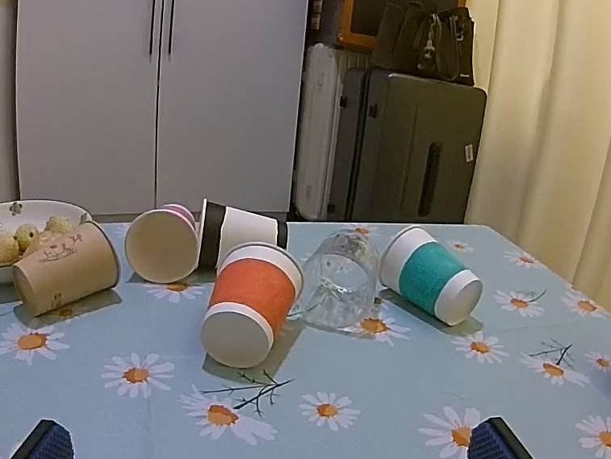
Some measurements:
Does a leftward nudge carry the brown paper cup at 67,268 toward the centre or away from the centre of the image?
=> away from the centre
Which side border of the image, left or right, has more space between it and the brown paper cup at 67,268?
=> right
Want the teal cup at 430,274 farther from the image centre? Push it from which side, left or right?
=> left
